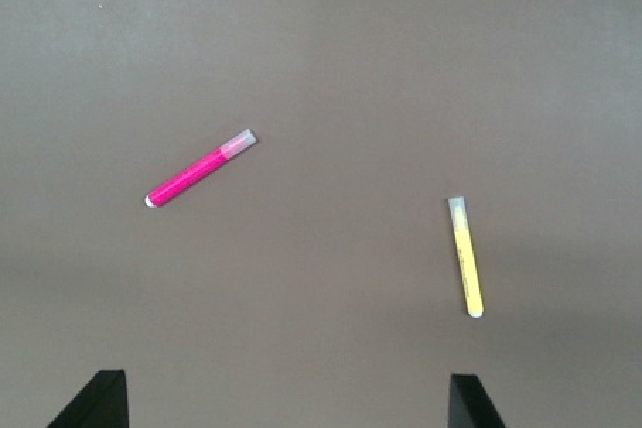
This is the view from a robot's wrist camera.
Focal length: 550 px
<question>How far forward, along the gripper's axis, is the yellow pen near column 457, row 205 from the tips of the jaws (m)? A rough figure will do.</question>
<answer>0.41 meters</answer>
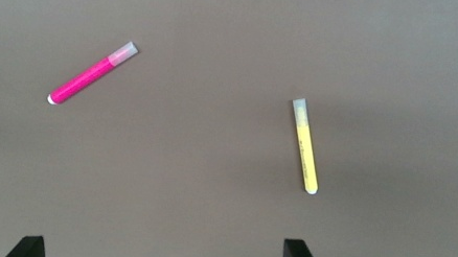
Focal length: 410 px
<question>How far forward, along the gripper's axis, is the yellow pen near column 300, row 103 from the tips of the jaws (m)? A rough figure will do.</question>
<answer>0.36 meters</answer>
